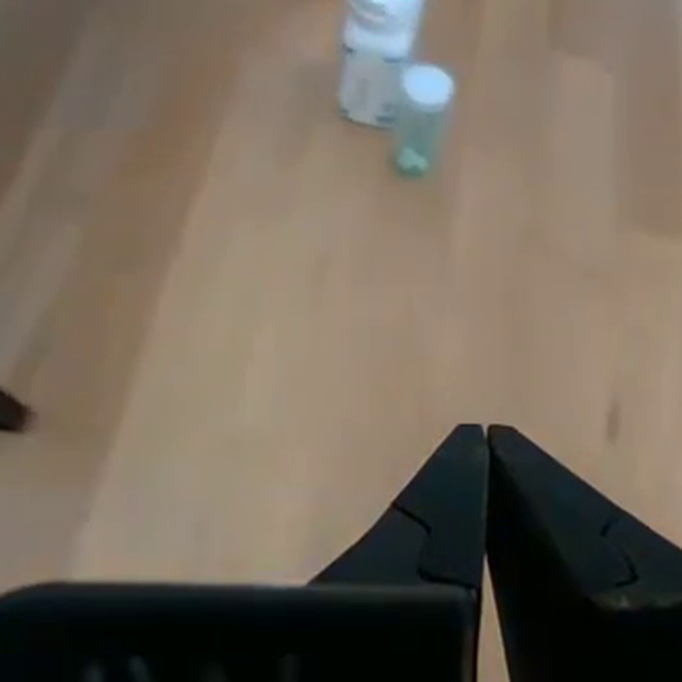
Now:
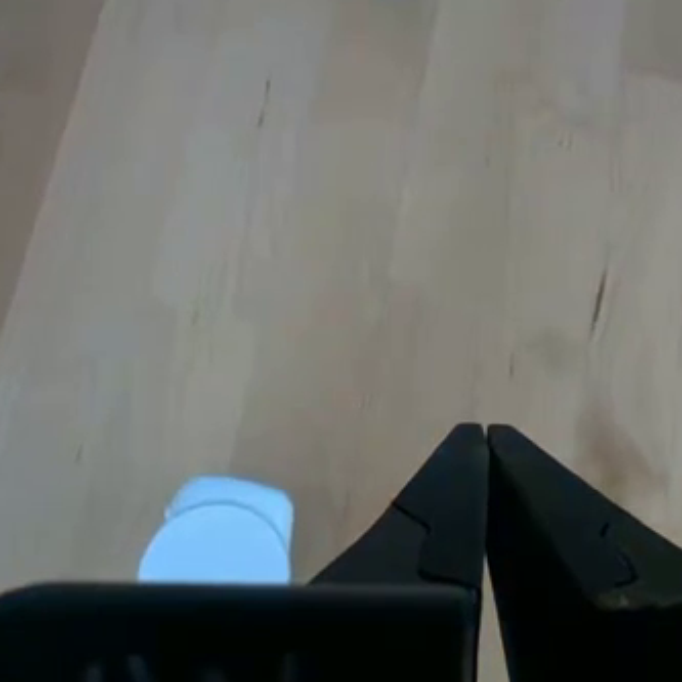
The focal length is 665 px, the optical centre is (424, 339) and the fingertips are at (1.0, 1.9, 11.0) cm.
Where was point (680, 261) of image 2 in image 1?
out of view
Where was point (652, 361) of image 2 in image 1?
[669, 476]
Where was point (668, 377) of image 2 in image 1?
out of view
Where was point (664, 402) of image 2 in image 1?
out of view
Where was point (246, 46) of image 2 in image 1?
[305, 227]
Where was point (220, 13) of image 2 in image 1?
[284, 203]
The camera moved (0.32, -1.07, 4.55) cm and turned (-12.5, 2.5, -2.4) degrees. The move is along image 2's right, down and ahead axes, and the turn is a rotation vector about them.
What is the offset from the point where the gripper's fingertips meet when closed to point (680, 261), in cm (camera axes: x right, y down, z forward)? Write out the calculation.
In image 1: out of view, so can't triangulate
Depth ~ 31.8 cm
Right of the camera ~ 12.4 cm
Down from the camera ~ -3.8 cm
Offset = (right, down, depth) - fingertips = (12.4, -3.8, 31.8) - (1.0, 1.9, 11.0) = (11.4, -5.7, 20.8) cm
Would the fingertips close on that exact spot? no
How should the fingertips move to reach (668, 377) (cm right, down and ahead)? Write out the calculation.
In image 1: out of view, so can't triangulate
Depth ~ 30.7 cm
Right of the camera = (x - centre x) * depth / focal length = (668 - 424) * 30.7 / 665 = 11.3 cm
Down from the camera = (y - centre y) * depth / focal length = (377 - 339) * 30.7 / 665 = 1.8 cm
Offset = (right, down, depth) - fingertips = (11.3, 1.8, 30.7) - (1.0, 1.9, 11.0) = (10.3, -0.1, 19.7) cm
Would the fingertips close on that exact spot? no
